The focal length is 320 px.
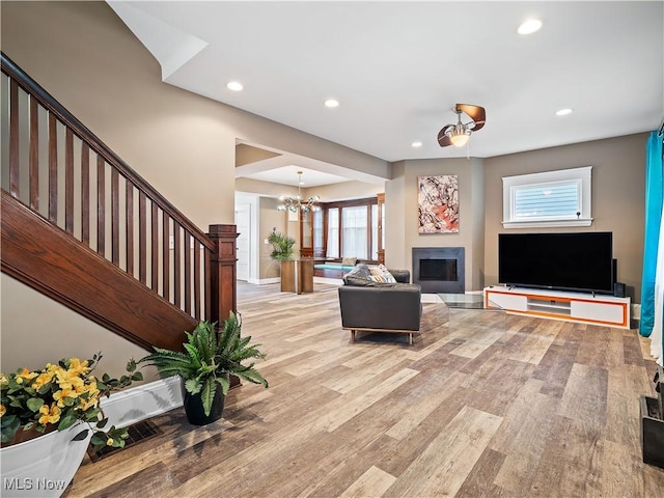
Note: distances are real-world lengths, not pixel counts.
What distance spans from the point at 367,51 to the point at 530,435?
3054 mm

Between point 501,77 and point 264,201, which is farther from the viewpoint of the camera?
point 264,201

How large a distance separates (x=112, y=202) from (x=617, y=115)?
5.51m

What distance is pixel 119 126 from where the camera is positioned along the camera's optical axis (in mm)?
2861

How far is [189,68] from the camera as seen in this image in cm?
293

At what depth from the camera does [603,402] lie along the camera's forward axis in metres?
2.48

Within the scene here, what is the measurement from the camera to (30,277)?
68.9 inches

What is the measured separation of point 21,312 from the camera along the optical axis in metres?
1.76

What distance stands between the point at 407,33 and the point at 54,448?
3283 millimetres

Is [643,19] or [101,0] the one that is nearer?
[643,19]

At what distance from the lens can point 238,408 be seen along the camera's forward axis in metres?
2.43

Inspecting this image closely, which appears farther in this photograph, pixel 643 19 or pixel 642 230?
pixel 642 230

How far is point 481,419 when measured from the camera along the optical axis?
225 centimetres

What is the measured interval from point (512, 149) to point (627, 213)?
191 centimetres

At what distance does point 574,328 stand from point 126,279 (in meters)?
5.39

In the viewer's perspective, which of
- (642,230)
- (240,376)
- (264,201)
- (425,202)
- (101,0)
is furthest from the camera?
(264,201)

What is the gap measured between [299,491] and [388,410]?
955mm

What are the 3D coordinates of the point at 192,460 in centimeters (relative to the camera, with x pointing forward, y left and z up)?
(185, 80, -121)

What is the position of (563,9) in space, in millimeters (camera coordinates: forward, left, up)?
(2188, -1573, 1623)

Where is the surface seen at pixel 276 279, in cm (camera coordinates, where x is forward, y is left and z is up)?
(973, 168, -92)

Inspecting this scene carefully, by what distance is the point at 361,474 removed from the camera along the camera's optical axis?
1.73 m

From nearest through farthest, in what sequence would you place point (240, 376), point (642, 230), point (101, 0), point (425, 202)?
point (240, 376) < point (101, 0) < point (642, 230) < point (425, 202)

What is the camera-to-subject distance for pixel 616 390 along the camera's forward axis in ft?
8.73
